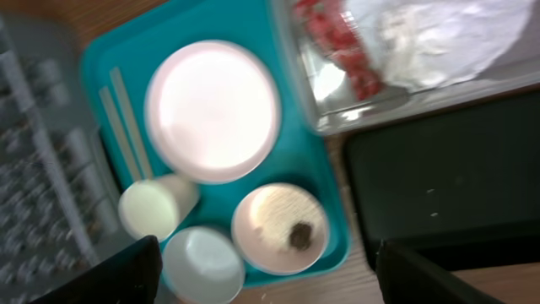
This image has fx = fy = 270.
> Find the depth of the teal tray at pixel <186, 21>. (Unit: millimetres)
370 millimetres
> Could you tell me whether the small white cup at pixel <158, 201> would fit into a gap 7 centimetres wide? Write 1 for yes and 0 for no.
0
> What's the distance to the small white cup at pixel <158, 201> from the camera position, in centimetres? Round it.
33 centimetres
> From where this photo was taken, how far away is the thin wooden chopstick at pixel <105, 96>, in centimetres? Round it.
41 centimetres
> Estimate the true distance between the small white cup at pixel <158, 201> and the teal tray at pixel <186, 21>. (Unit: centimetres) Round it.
24 centimetres
